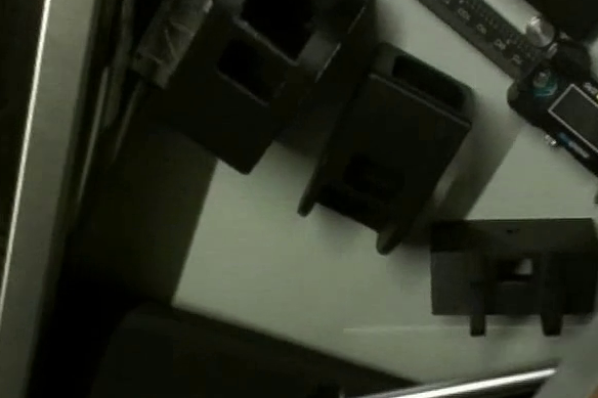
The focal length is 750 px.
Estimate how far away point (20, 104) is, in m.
1.210
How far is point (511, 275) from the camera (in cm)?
34.9
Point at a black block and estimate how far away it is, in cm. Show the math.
Location: (404, 121)
Edges: (353, 218), (434, 69)
Size in the image = √((434 - 353)² + (218 - 69)²) = 170 px
True size ≈ 7.1 cm
Distance from the camera = focal length × true size / size in the image = 750 × 7.1 / 170 = 31.3 cm
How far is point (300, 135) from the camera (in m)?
0.344
